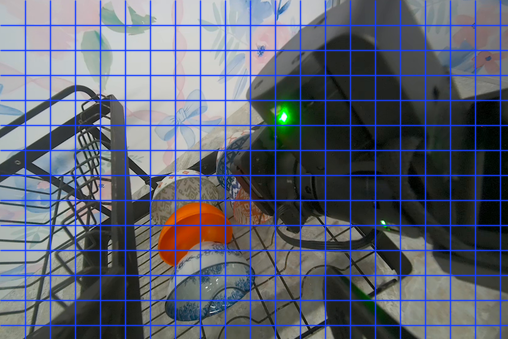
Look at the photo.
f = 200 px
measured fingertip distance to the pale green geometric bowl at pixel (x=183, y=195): 228 mm
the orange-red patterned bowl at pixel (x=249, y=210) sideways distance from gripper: right by 36 mm
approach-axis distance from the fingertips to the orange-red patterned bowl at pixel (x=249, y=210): 151 mm
